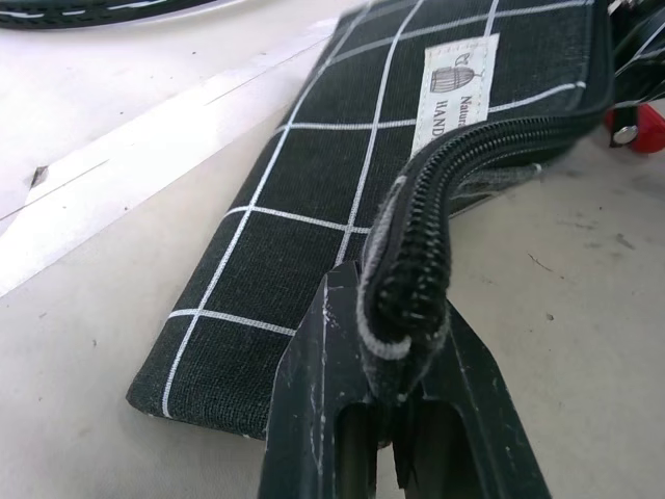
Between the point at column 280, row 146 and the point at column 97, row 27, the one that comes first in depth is the point at column 280, row 146.
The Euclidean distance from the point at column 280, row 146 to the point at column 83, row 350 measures 97 millimetres.
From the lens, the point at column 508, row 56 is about 126 millimetres away.
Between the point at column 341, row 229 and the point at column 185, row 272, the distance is 59 millimetres.
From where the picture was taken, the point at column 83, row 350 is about 126 millimetres away.
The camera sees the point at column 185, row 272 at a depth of 146 millimetres.
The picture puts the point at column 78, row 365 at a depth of 123 millimetres.
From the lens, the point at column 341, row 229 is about 129 millimetres away.
